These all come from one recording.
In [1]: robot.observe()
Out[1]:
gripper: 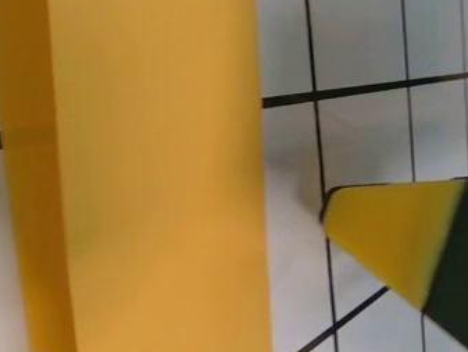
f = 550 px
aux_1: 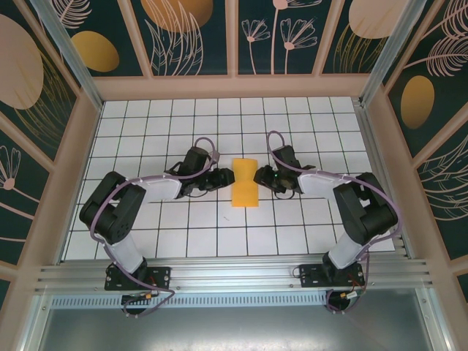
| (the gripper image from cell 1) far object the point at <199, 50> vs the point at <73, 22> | the point at <199, 50> |
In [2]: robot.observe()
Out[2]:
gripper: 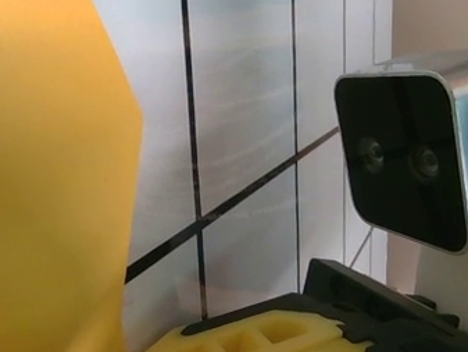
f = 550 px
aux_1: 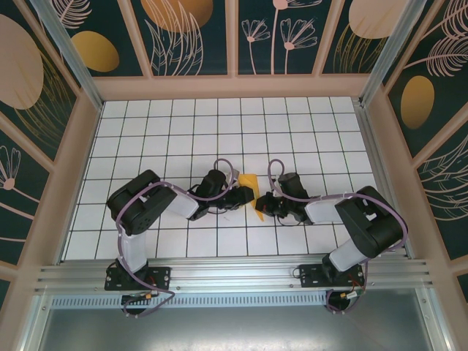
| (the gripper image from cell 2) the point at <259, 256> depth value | 0.214 m |
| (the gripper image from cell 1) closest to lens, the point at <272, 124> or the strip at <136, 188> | the strip at <136, 188> |
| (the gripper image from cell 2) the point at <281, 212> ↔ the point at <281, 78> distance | 0.056 m |
